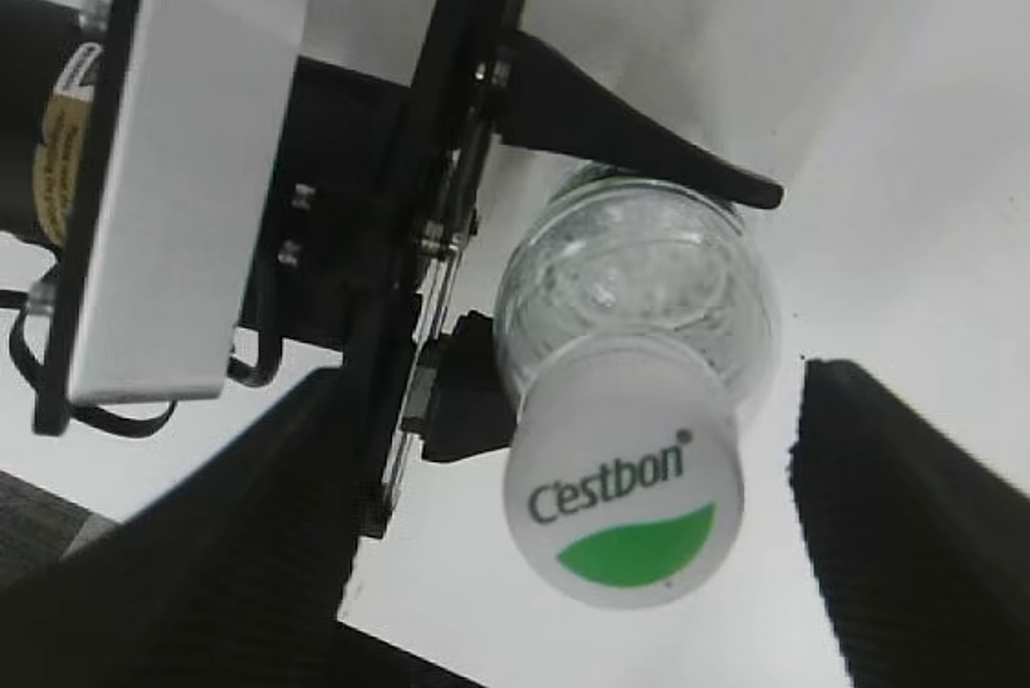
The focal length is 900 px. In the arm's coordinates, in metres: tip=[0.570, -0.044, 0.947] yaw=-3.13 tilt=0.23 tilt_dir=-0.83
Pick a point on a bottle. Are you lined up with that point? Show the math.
Bottle: at (653, 358)
Going straight down, the gripper lands at: (583, 428)
Gap right in the image: about 0.009 m
Gap up in the image: about 0.007 m
Image right, in the arm's axes = (cos(yaw), sin(yaw)) = (cos(-3.13), sin(-3.13)) = (-1.000, -0.012)
Image up, in the arm's axes = (-sin(yaw), cos(yaw)) = (0.012, -1.000)
Move = gap right * image right + gap up * image up = 0.009 * (-1.000, -0.012) + 0.007 * (0.012, -1.000) = (-0.009, -0.007) m
New position = tip + move = (0.570, -0.044) + (-0.009, -0.007) = (0.561, -0.051) m
Distance to move = sqrt((-0.009)^2 + (-0.007)^2) = 0.011 m
Lined up (within 0.02 m)? 0.011 < 0.02, so yes
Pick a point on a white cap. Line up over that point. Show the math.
White cap: at (625, 488)
Going straight down, the gripper lands at: (583, 428)
Gap right in the image: about 0.006 m
Gap up in the image: about -0.008 m
Image right, in the arm's axes = (cos(yaw), sin(yaw)) = (cos(-3.13), sin(-3.13)) = (-1.000, -0.012)
Image up, in the arm's axes = (-sin(yaw), cos(yaw)) = (0.012, -1.000)
Move = gap right * image right + gap up * image up = 0.006 * (-1.000, -0.012) + (-0.008) * (0.012, -1.000) = (-0.006, 0.008) m
New position = tip + move = (0.570, -0.044) + (-0.006, 0.008) = (0.564, -0.036) m
Distance to move = sqrt((-0.006)^2 + 0.008^2) = 0.010 m
Lined up before the move (within 0.02 m)? 0.010 < 0.02, so yes
